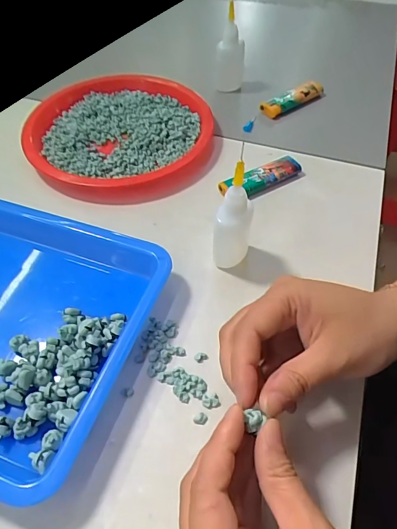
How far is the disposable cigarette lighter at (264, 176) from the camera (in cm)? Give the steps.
Opposite edges: (221, 195), (299, 163)
Physical size ≈ 7.7 cm
Apparent size = √((299 − 221)² + (195 − 163)²) = 84 px
Focal length ≈ 390 px
Depth = focal length × physical size ÷ apparent size = 390 × 7.7 ÷ 84 = 35.8 cm
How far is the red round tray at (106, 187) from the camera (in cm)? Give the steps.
Opposite edges: (20, 138), (214, 138)
Physical size ≈ 19.5 cm
Apparent size = 214 − 20 = 194 px
Depth = focal length × physical size ÷ apparent size = 390 × 19.5 ÷ 194 = 39.2 cm
